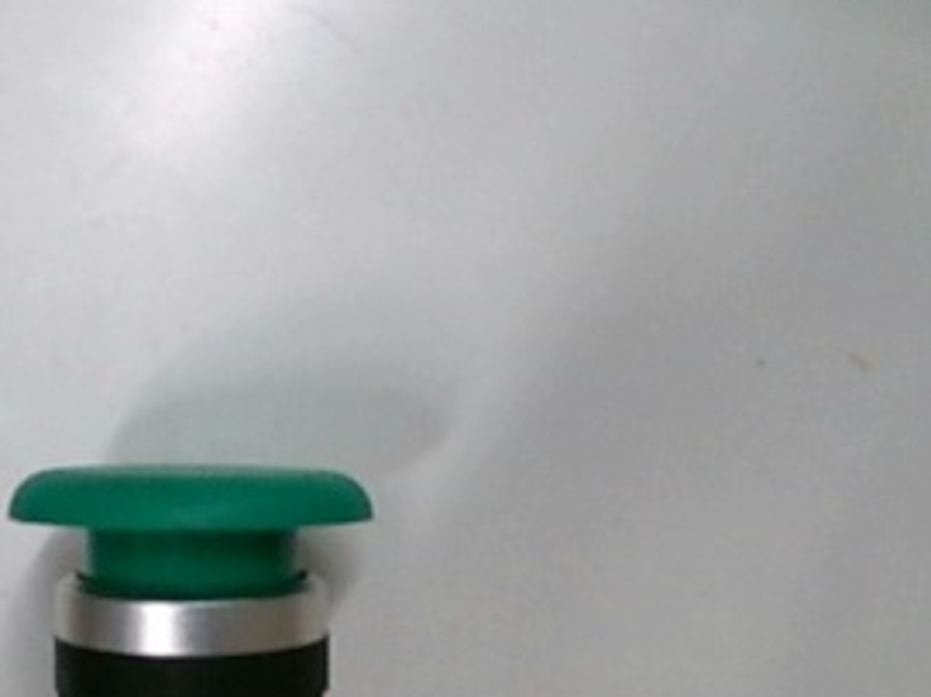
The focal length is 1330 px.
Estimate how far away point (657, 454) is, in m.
0.175
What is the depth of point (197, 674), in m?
0.128
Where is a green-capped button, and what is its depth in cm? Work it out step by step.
Position in the image: (173, 530)
Endpoints: (190, 468), (190, 599)
Apparent size = 599 − 468 = 131 px
True size ≈ 1.3 cm
Depth = focal length × true size / apparent size = 1330 × 1.3 / 131 = 13.2 cm
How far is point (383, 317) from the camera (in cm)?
17.5
